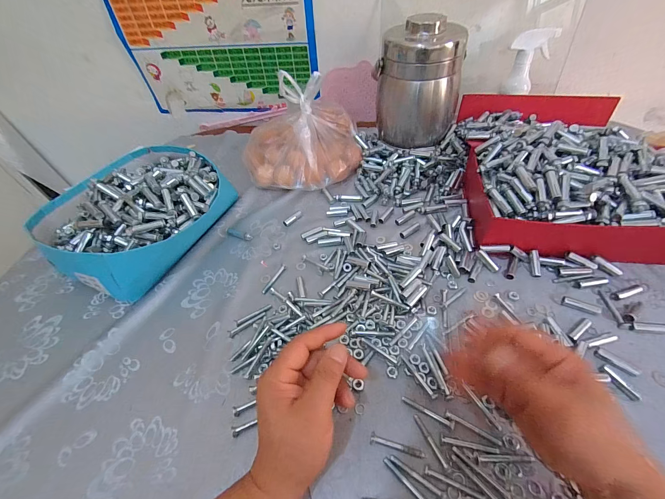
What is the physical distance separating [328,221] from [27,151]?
1.125 metres

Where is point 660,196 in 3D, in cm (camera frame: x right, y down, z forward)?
(42.8, -7.0, 38.0)

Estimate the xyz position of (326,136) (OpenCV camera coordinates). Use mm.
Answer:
(-12, -226, 580)

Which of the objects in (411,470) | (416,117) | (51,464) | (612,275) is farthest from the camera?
(416,117)

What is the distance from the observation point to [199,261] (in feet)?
1.633

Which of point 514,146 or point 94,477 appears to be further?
point 514,146

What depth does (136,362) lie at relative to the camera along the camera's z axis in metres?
0.389

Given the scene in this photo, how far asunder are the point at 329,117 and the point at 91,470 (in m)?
0.639

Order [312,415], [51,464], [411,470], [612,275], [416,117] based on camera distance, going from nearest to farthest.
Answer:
[312,415], [411,470], [51,464], [612,275], [416,117]

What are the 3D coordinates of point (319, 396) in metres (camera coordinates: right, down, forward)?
(-0.011, 0.119, 0.236)

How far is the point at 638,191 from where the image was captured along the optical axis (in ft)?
1.250

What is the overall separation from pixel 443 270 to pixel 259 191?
39.5 cm

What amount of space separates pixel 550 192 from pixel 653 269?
0.635ft

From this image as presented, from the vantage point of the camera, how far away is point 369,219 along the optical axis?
1.701 ft

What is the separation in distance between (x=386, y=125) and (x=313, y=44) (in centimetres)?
26.5

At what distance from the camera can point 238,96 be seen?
770 mm

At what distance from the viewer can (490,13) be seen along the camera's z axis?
61.2 centimetres

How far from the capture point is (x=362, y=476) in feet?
0.939

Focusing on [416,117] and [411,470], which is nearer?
[411,470]

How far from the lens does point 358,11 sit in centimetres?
61.3

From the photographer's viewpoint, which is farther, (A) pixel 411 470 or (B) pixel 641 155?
(B) pixel 641 155

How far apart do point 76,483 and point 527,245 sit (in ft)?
2.028

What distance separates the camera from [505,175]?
17.23 inches
